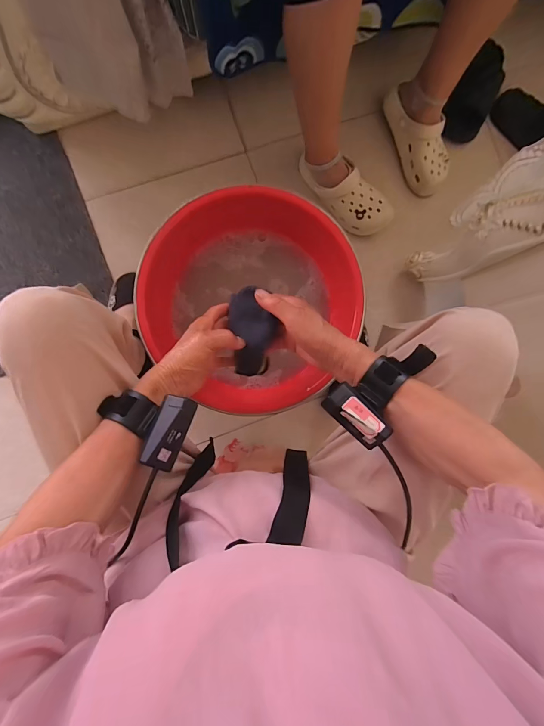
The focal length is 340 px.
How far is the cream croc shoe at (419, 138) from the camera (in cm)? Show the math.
Opposite edges: (398, 86), (432, 195)
Actual span parallel to the image plane ≈ 26.8 cm
Apparent span = √((432 − 398)² + (195 − 86)²) = 114 px
Distance from the camera = focal length × actual span / apparent span = 340 × 26.8 / 114 = 79.9 cm
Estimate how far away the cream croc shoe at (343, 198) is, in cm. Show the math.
Opposite edges: (303, 155), (372, 235)
Actual span parallel to the image plane ≈ 23.8 cm
Apparent span = √((372 − 303)² + (235 − 155)²) = 106 px
Distance from the camera = focal length × actual span / apparent span = 340 × 23.8 / 106 = 76.3 cm
